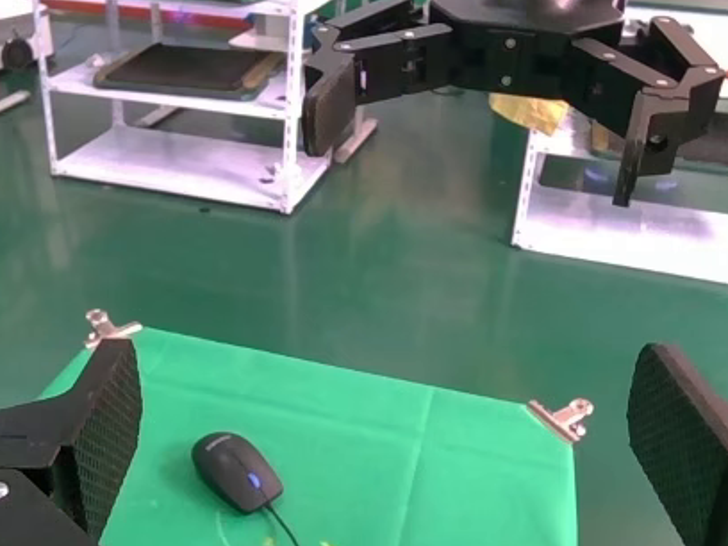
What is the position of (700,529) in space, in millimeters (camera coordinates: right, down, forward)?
(56, 43, 127)

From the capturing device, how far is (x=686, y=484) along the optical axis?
0.13 m

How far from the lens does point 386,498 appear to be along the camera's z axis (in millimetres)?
726

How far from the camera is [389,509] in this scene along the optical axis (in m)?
0.72

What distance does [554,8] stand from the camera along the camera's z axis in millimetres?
296

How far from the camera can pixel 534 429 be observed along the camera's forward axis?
2.706ft

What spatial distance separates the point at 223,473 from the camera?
0.69m

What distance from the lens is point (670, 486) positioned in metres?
0.14

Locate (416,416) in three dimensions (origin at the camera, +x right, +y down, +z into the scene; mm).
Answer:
(56, 154, 825)

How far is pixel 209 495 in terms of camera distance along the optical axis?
2.333ft

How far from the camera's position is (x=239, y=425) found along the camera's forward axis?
2.602ft

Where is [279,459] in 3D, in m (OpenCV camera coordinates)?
(-0.084, 0.185, 0.759)
